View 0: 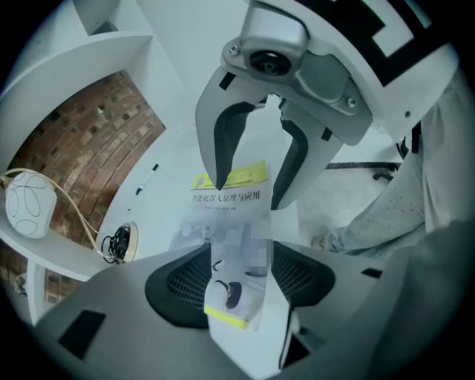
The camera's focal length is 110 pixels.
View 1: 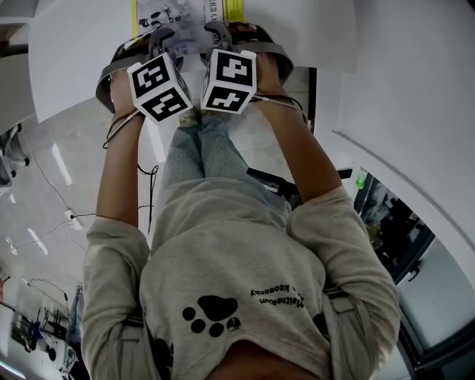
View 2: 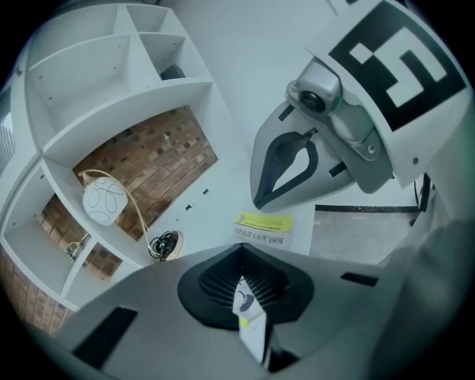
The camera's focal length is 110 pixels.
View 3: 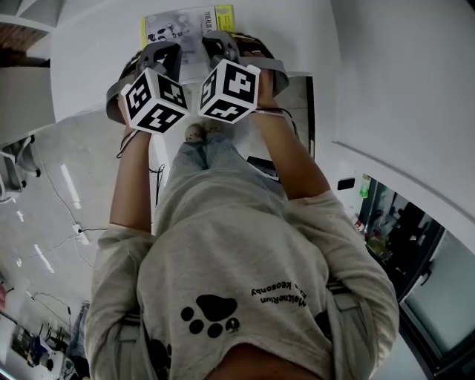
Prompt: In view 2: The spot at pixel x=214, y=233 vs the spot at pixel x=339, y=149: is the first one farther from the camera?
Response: Yep.

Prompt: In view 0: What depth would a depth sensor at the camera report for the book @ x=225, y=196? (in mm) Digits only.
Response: 205

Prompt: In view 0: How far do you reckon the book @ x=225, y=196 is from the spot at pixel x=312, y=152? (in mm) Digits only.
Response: 156

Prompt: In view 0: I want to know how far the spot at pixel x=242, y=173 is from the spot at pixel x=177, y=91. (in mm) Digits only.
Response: 523

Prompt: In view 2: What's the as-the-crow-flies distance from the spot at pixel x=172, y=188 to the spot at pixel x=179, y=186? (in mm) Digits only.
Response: 44

